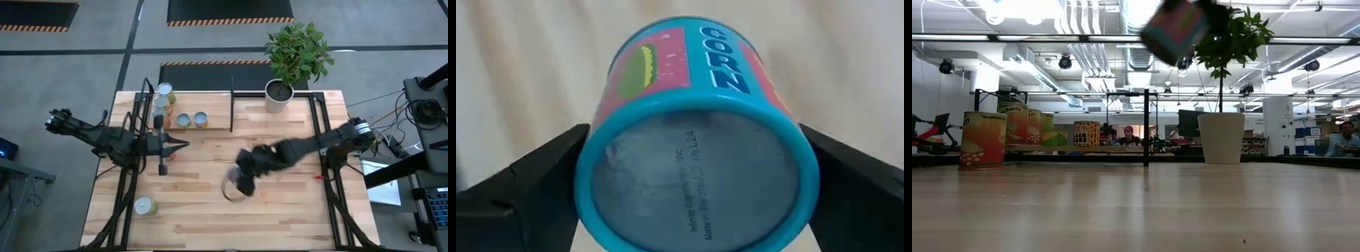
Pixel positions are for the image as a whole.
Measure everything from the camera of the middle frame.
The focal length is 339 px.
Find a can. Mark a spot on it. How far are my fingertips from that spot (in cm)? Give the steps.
Where the fingertips would meet: pixel (697, 143), depth ~ 10.9 cm
Can: pixel (694, 171), depth ~ 9.5 cm
Ahead = object depth - fingertip depth = 9.5 - 10.9 = -1.4 cm
Right of the fingertips ~ -0.2 cm
Down from the fingertips ~ 0.6 cm
Straight-line distance = sqrt(ahead**2 + right**2 + down**2) = sqrt((-1.4)**2 + (-0.2)**2 + 0.6**2) = 1.5 cm
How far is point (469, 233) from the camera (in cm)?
4.9
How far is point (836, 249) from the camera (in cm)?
8.1
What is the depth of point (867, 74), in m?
0.264
